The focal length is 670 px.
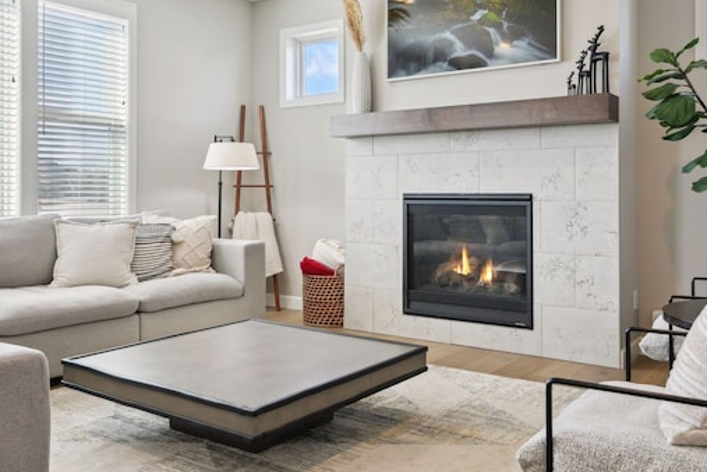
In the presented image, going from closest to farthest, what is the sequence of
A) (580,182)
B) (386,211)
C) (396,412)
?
(396,412) → (580,182) → (386,211)

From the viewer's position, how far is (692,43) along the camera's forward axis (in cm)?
359

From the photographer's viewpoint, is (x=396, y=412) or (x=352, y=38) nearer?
(x=396, y=412)

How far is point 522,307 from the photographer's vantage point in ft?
14.0

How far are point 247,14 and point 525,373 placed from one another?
4034 millimetres

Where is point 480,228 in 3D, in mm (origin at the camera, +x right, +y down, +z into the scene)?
(837, -52, 4425)

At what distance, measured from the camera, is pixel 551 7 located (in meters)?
4.07

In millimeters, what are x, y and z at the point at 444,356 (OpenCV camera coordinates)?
(557, 741, 4151)

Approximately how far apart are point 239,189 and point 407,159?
182 cm

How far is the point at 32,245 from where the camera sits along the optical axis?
3.98 m

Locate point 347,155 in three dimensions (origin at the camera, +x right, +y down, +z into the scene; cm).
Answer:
(-4, -60, 497)

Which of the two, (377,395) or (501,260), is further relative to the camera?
(501,260)

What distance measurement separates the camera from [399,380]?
2.87 metres

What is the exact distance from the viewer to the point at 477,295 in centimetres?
444

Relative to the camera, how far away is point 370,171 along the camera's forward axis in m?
4.85

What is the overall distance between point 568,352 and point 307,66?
10.8 ft

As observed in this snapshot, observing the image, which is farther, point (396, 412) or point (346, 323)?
point (346, 323)

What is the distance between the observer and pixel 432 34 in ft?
14.9

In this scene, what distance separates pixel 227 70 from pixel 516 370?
3594 mm

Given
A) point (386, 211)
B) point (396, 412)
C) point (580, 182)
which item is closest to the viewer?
point (396, 412)

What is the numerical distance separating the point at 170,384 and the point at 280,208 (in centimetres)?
354

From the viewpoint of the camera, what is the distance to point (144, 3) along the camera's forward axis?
5074 mm

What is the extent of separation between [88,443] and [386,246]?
259 centimetres
